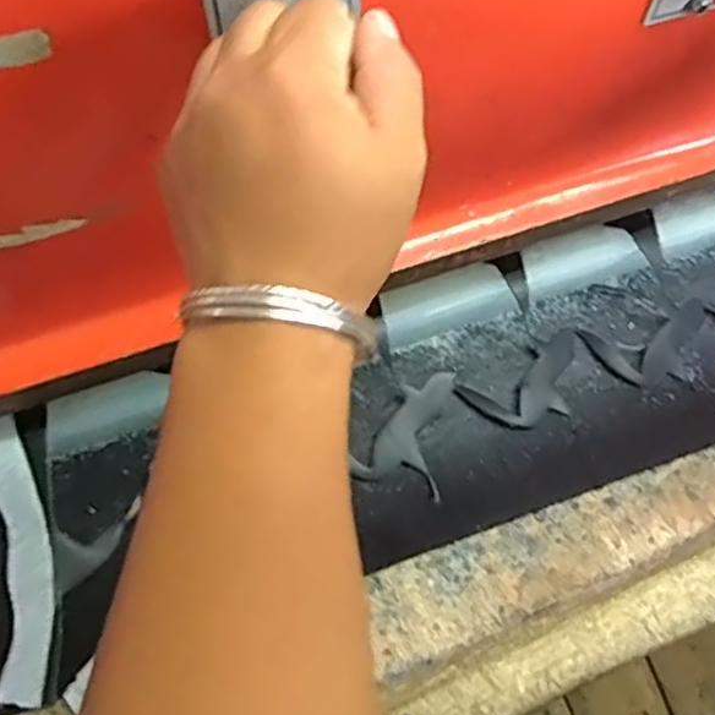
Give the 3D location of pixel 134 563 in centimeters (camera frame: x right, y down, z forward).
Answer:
(-6.5, 6.0, 23.4)

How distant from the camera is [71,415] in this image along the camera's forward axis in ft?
1.538

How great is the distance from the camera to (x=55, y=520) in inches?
18.19

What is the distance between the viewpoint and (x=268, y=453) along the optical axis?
23.4 cm

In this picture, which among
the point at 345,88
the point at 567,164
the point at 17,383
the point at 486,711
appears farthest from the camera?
the point at 567,164

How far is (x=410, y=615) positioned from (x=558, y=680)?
9.0 cm

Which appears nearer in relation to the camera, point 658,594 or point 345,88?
point 345,88

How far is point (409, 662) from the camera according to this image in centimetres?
42.1

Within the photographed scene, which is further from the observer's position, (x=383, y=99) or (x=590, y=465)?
(x=590, y=465)

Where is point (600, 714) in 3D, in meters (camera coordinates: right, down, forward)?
(0.384, 0.559, 1.191)

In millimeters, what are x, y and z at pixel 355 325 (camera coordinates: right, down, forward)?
(0, -11, 241)

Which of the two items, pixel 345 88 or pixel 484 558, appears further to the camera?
pixel 484 558

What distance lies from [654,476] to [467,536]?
127 mm

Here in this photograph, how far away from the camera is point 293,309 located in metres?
0.229

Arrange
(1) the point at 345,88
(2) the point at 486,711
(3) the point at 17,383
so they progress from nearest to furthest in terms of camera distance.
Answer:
(1) the point at 345,88 < (2) the point at 486,711 < (3) the point at 17,383

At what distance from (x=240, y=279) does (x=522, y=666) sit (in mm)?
264

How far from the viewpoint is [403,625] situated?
0.431 m

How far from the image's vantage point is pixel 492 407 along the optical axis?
49.7cm

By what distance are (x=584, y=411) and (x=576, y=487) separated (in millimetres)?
56

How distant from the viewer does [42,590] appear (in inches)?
17.59

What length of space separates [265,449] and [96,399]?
0.270m

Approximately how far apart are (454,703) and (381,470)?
0.147 meters

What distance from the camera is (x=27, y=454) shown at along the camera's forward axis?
1.512 ft
